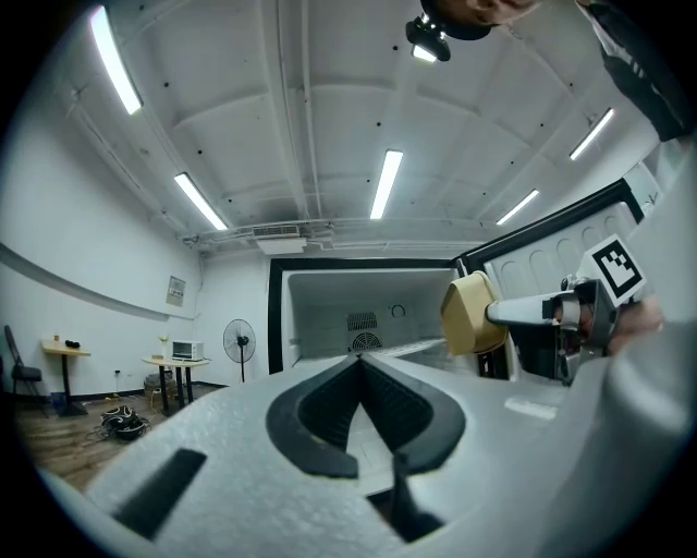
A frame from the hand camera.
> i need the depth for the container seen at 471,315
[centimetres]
17.7
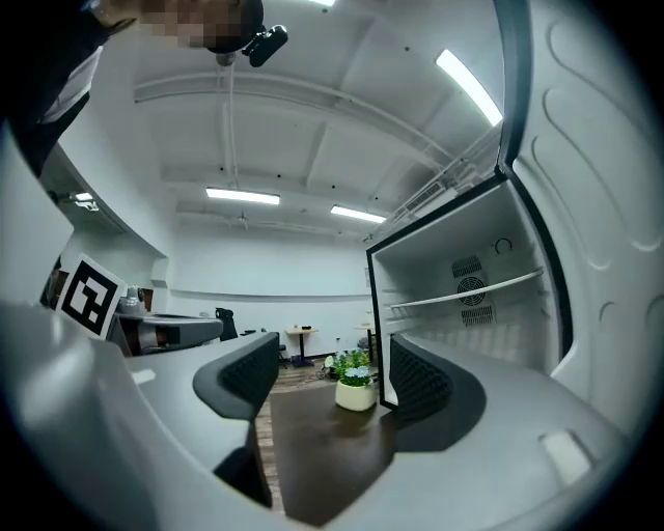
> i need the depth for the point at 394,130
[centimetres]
189.8
